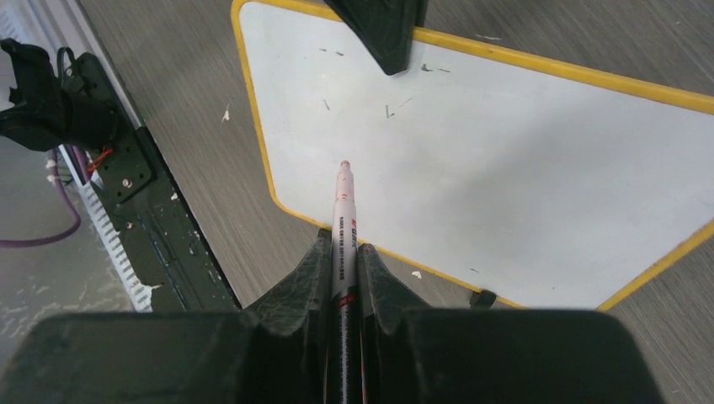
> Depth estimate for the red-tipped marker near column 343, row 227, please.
14.5 centimeters.
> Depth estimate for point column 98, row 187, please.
46.3 centimeters.
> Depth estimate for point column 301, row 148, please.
28.6 centimeters.
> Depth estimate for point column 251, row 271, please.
41.2 centimeters.
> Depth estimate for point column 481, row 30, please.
35.2 centimeters.
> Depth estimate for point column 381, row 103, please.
22.1 centimeters.
